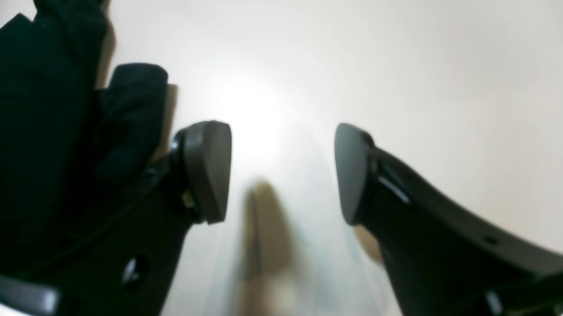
How far from the surface at (77, 52) is the surface at (82, 73)? In millimetres, please. Answer: It comes to 22 millimetres.
Would you say the surface at (185, 166) lies more than 180 millimetres from where the camera is? Answer: No
What's the camera depth reading for the surface at (67, 66)? In millimetres, please. Answer: Around 200 millimetres.
